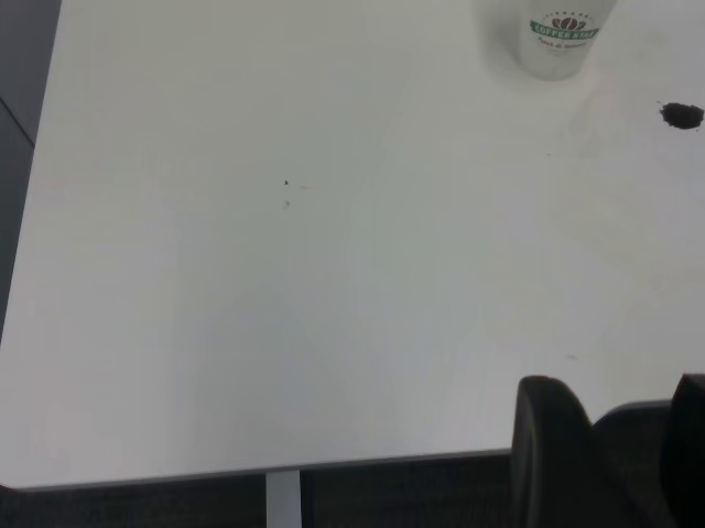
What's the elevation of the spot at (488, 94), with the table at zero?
0.0 inches
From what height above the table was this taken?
18.4 inches
